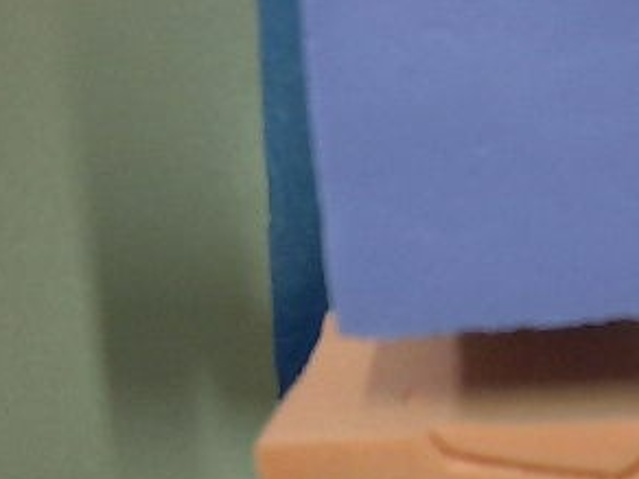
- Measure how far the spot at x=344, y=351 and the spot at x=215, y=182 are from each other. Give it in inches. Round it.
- My estimate is 2 inches.
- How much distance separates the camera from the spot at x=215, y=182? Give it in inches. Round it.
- 6 inches from the camera.
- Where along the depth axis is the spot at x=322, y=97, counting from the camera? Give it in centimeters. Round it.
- The camera is 9 centimeters from the spot at x=322, y=97.
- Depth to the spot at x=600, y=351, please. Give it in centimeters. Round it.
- About 12 centimeters.
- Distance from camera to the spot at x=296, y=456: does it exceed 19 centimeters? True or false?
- false
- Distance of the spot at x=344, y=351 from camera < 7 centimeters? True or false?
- false
